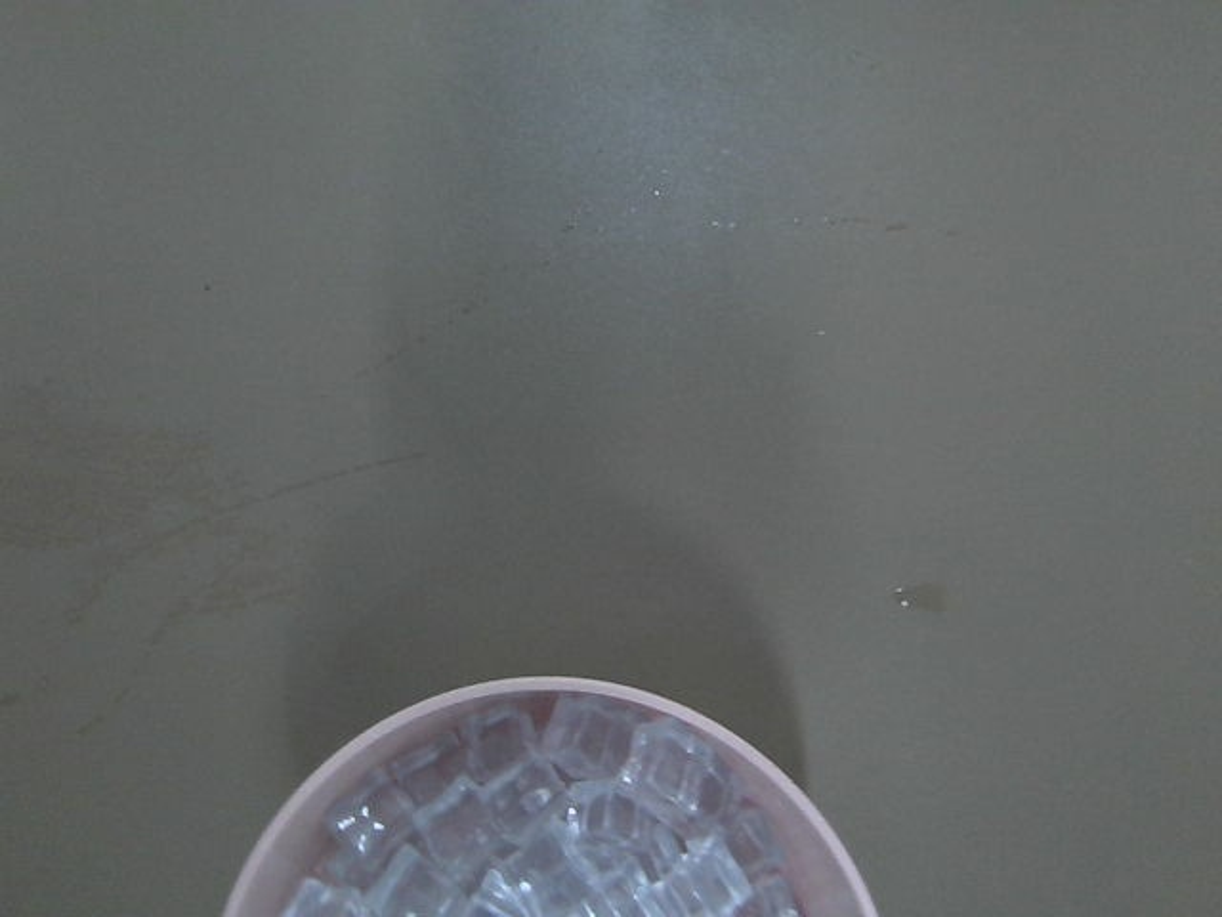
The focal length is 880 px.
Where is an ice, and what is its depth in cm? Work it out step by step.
Position in the image: (587, 736)
Edge pixels: (548, 721), (626, 752)
Span in the image = √((626 - 548)² + (752 - 721)²) = 84 px
Physical span ≈ 2.8 cm
Depth = focal length × physical span / span in the image = 880 × 2.8 / 84 = 29.3 cm
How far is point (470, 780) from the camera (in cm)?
29.7
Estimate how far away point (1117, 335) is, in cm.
36.5
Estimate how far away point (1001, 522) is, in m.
0.358
